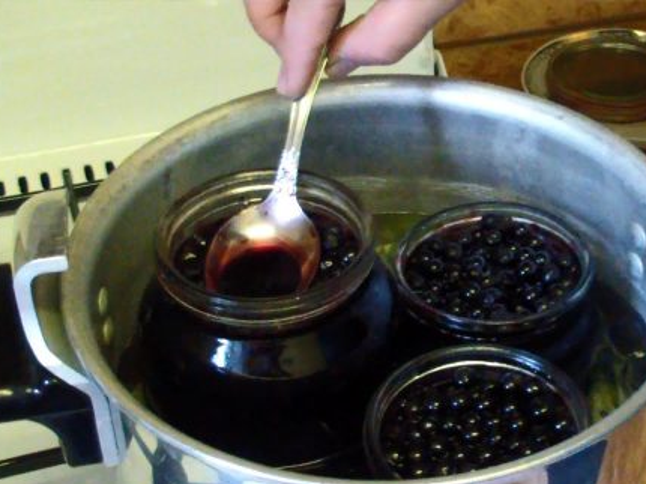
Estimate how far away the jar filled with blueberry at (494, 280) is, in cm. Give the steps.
Opposite edges: (393, 275), (594, 275)
True size ~ 9.1 cm
Size in pixels = 594 - 393 = 201 px
Focal length ~ 1110 px
Distance = focal length * true size / size in pixels = 1110 * 9.1 / 201 = 50.3 cm
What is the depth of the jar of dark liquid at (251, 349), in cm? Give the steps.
Opposite edges: (266, 169), (266, 464)
True size ~ 12.0 cm
Size in pixels = 464 - 169 = 295 px
Distance = focal length * true size / size in pixels = 1110 * 12.0 / 295 = 45.2 cm
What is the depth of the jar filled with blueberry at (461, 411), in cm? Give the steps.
Opposite edges: (363, 445), (581, 393)
True size ~ 9.0 cm
Size in pixels = sqrt((581 - 363)**2 + (445 - 393)**2) = 224 px
Distance = focal length * true size / size in pixels = 1110 * 9.0 / 224 = 44.6 cm
